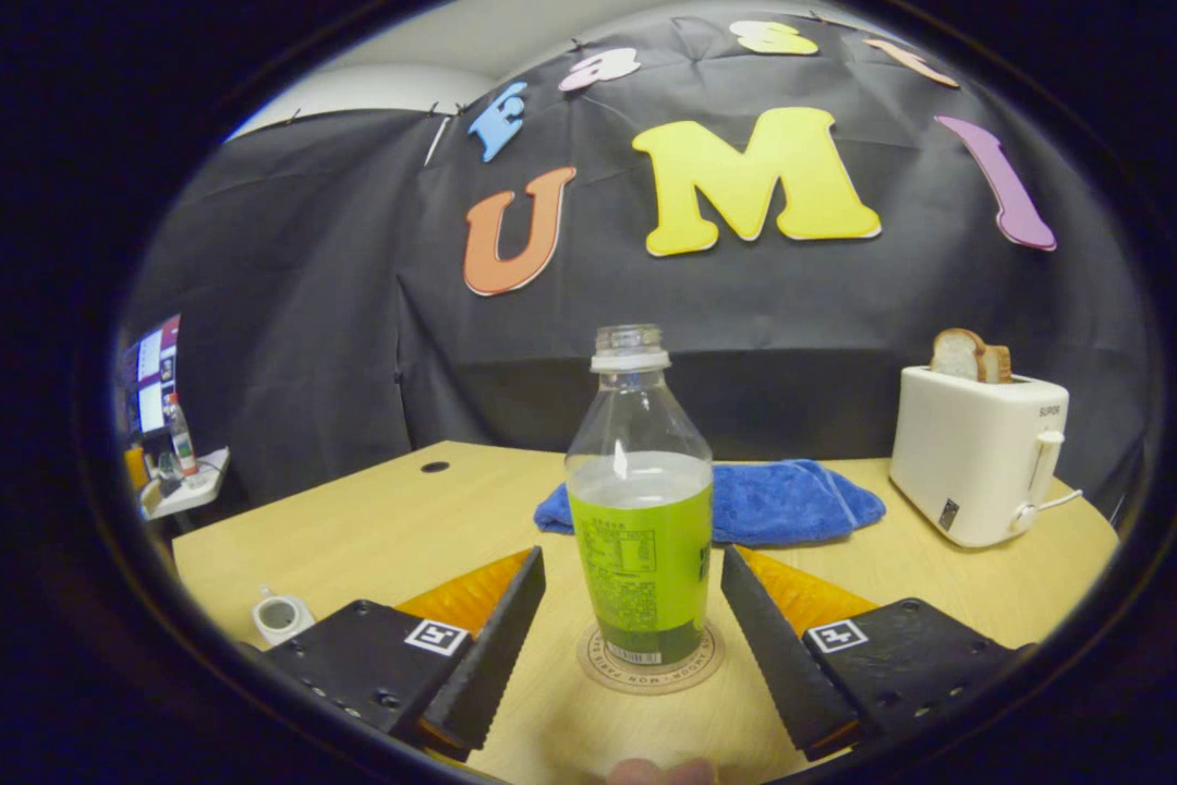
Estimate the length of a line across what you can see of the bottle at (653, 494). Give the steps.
Real size: about 5.4 cm
Endpoints: (569, 494), (710, 494)
Size in pixels = 710 - 569 = 141 px
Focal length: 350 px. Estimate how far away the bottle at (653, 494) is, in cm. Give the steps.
Distance = focal length * real size / size in pixels = 350 * 5.4 / 141 = 13.4 cm
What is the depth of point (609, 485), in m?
0.122
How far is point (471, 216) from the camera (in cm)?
68.4
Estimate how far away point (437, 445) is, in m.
0.739
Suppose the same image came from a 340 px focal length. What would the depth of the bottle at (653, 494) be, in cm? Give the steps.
Distance = focal length * real size / size in pixels = 340 * 5.4 / 141 = 13.0 cm
